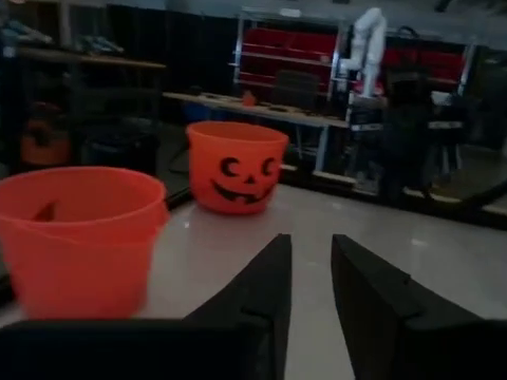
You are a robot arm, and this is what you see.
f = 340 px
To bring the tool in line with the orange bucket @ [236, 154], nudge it left.
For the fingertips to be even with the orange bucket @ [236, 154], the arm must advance 41.8 cm.
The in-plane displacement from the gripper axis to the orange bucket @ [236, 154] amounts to 8.6 cm left and 6.8 cm down.
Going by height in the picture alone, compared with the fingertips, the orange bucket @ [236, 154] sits higher.
